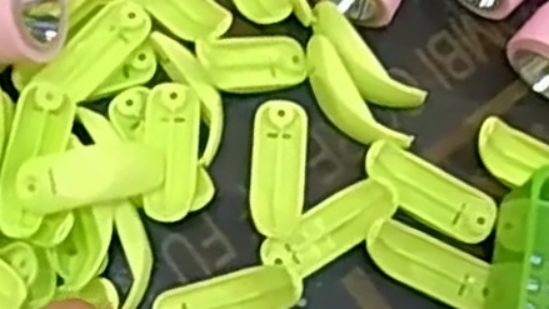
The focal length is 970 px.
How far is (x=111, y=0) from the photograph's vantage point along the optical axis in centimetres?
28.0

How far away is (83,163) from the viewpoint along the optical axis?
0.851 ft

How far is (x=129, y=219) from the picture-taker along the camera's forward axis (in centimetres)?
26.5

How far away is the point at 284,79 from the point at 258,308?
69 mm

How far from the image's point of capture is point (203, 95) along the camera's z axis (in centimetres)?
27.6

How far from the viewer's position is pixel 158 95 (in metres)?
0.28

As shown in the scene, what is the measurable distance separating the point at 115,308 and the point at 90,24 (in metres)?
0.08

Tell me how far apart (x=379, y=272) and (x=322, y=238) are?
0.065ft

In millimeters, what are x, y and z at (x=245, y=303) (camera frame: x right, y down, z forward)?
(-8, 42, 275)

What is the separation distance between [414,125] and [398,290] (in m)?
0.05

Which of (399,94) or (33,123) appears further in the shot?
(399,94)

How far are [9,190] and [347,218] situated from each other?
9.5cm

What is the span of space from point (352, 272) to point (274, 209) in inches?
1.16

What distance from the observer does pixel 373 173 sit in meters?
0.28

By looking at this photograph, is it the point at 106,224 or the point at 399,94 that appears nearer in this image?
the point at 106,224

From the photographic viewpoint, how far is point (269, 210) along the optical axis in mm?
280

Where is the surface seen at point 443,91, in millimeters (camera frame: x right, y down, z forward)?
(51, -19, 299)

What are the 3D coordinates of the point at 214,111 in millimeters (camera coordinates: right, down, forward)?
(-17, -12, 277)

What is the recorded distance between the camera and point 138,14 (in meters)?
0.28

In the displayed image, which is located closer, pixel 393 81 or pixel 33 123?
pixel 33 123

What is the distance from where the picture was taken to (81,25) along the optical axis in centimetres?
27.7
